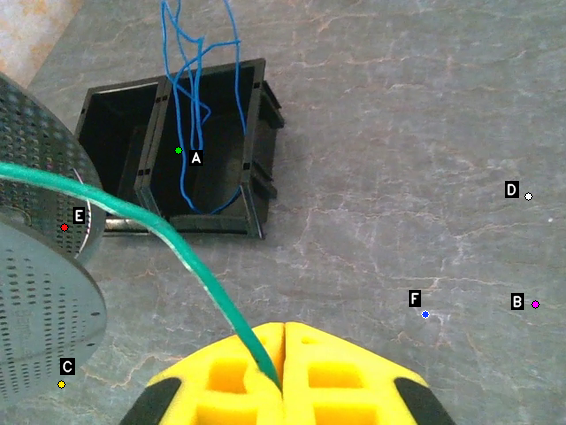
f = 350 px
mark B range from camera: 28.2 cm
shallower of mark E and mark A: Mark E
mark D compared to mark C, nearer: Mark D
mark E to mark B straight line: 34.3 cm
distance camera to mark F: 30.5 cm
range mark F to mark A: 30.7 cm
